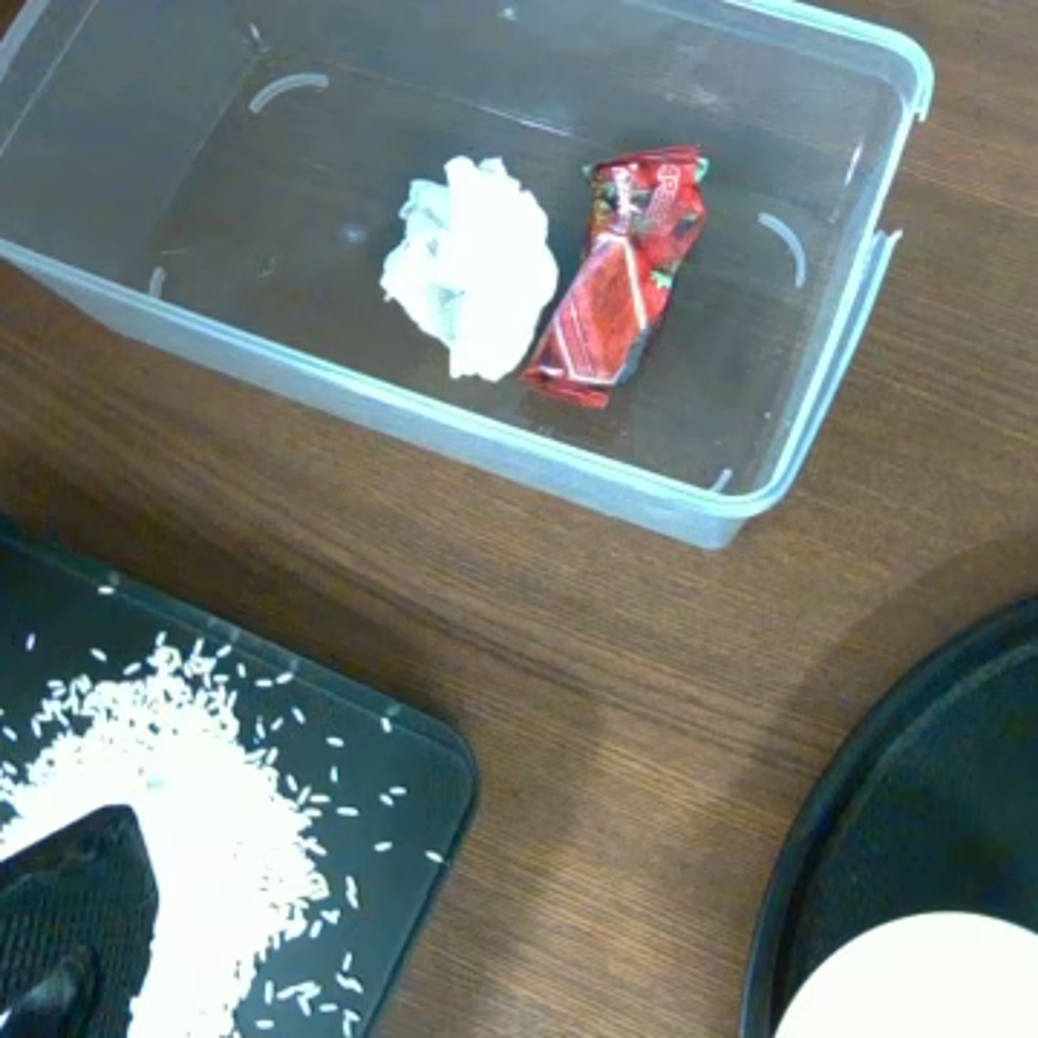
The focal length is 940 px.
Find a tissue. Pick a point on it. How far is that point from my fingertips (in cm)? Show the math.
Where the fingertips would meet: at (602, 853), depth ≈ 9.5 cm
Tissue: at (468, 272), depth ≈ 37.3 cm
Forward = object depth − fingertip depth = 37.3 − 9.5 = 27.8 cm
Right of the fingertips ≈ -5.6 cm
Down from the fingertips ≈ -13.3 cm
Total distance = √(forward² + right² + down²) = √(27.8² + (-5.6)² + (-13.3)²) = 31.3 cm
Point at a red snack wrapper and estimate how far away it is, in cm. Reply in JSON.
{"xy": [647, 185], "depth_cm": 39.4}
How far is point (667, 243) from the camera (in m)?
0.377
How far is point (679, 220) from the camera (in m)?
0.387
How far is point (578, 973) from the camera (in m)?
0.337
